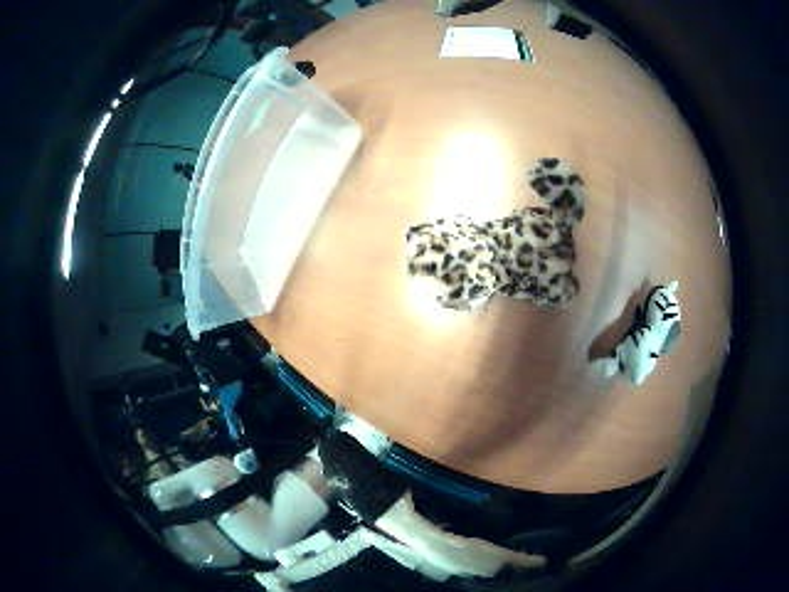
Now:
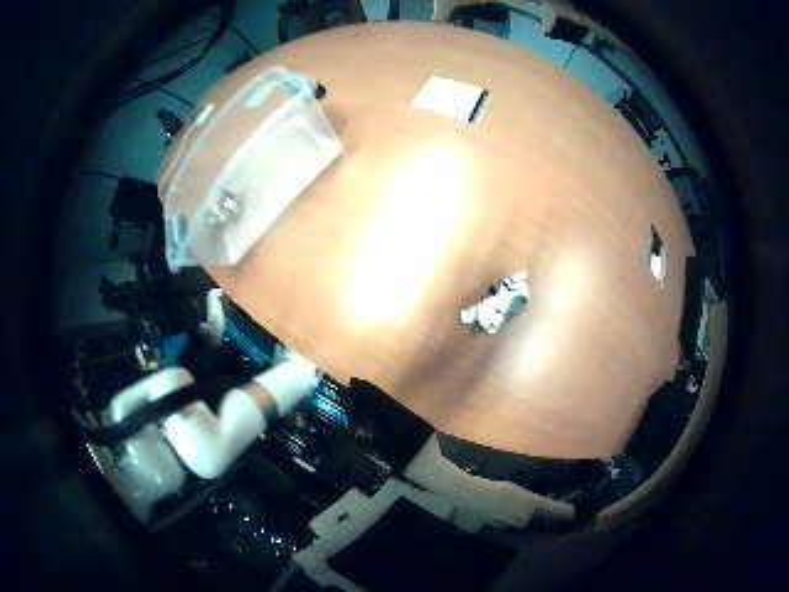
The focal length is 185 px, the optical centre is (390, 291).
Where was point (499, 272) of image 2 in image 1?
[642, 279]
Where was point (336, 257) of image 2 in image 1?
[395, 292]
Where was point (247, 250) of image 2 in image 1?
[281, 291]
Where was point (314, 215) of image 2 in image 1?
[349, 233]
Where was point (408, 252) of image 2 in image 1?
hidden
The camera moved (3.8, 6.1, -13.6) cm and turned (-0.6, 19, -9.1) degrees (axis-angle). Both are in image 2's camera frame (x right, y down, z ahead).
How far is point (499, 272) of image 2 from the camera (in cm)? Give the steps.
In image 1: (642, 279)
Lens distortion: too large to triangulate
Estimated depth ≈ 30.4 cm
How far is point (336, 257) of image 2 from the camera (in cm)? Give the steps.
In image 1: (395, 292)
Lens distortion: small
Without the rotation = (395, 292) rotated by (0.6, -19, 9.1) degrees = (332, 286)
Parallax in y = 286 - 257 = 29 px
Pixels from centre = 286 - 291 = -5 px
Depth = (focal length * move down - pixels from centre * move ahead) / parallax = (185 * 6.1 - (-5) * (-13.6)) / 29 = (1128.5 - 68) / 29 = 1060.5 / 29 = 36.6 cm
